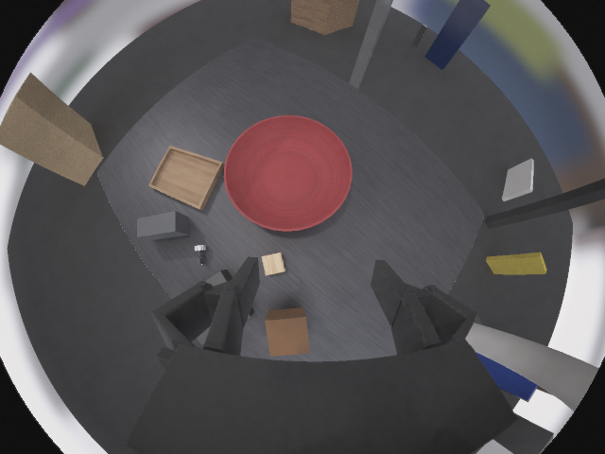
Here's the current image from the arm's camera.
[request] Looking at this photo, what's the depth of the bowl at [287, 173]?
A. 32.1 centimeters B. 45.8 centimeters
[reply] A
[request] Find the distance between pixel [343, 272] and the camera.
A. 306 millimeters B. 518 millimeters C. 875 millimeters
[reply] A
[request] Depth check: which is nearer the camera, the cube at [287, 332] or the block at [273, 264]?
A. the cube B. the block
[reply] A
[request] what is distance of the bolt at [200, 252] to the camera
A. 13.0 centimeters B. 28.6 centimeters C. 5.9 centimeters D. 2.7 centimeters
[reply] B
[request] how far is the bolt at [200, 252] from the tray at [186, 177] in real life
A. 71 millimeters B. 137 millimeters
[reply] B
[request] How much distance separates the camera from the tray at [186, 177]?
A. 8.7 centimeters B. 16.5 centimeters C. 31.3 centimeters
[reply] C
